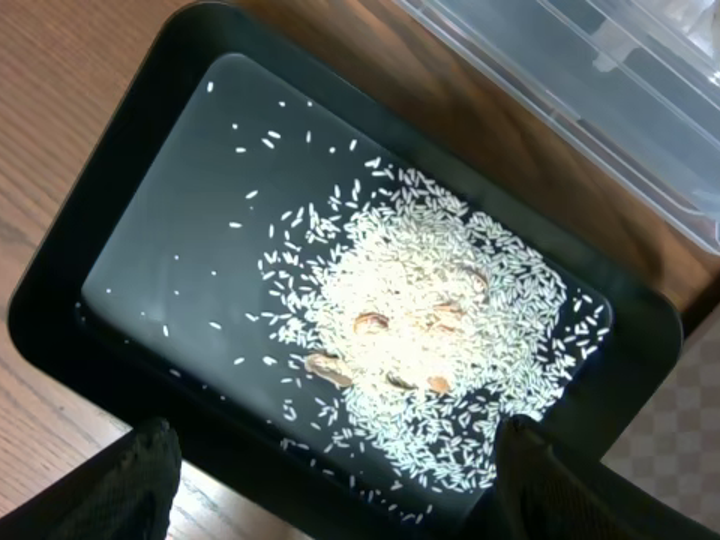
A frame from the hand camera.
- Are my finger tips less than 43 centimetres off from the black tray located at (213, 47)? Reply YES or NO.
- YES
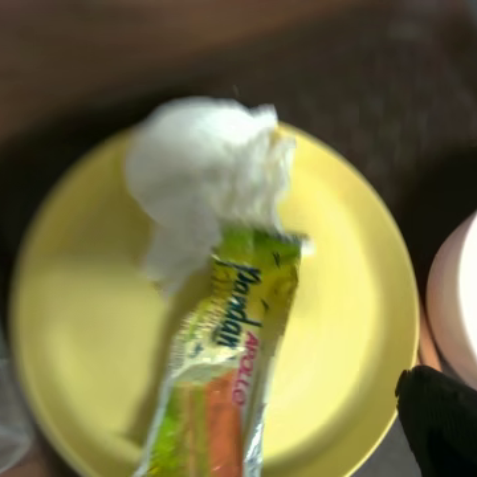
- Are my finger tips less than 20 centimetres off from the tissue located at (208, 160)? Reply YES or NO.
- YES
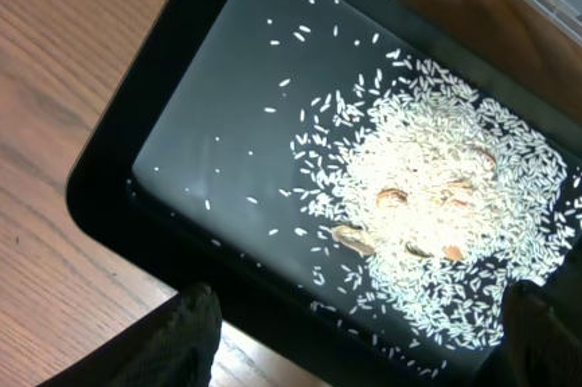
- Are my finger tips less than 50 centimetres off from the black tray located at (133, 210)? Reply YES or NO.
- YES
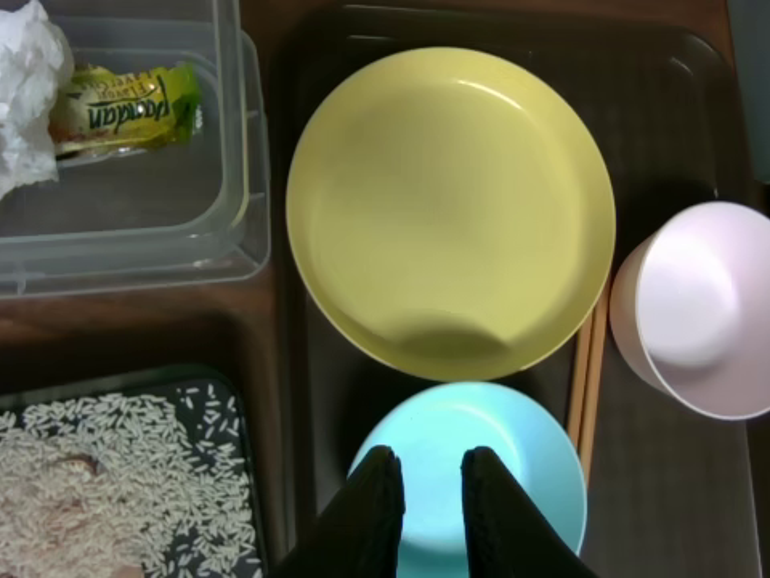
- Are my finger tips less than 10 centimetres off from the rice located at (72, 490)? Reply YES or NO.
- NO
